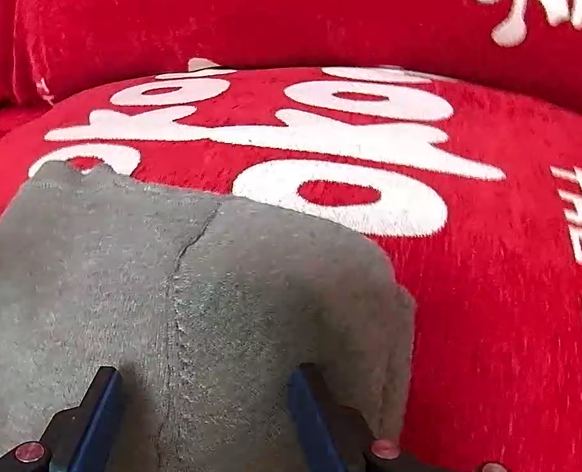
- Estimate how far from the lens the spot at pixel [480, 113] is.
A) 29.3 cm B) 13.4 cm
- A
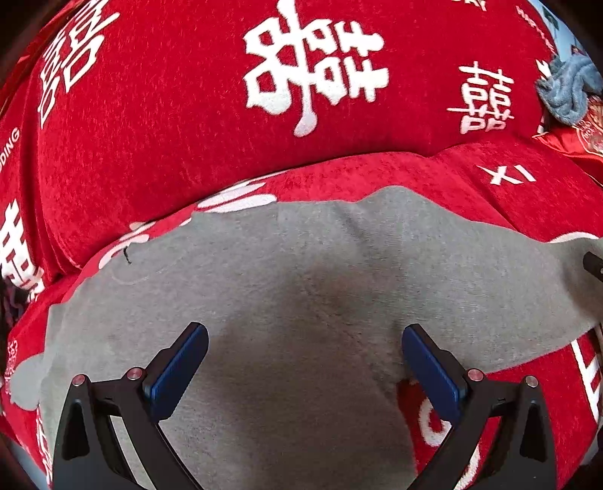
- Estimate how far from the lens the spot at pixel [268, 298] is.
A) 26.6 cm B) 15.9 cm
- B
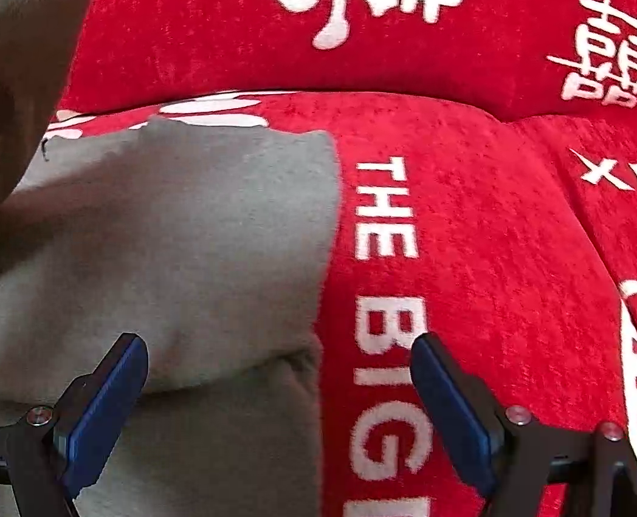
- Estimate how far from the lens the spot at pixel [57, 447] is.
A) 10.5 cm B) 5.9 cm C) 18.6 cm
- B
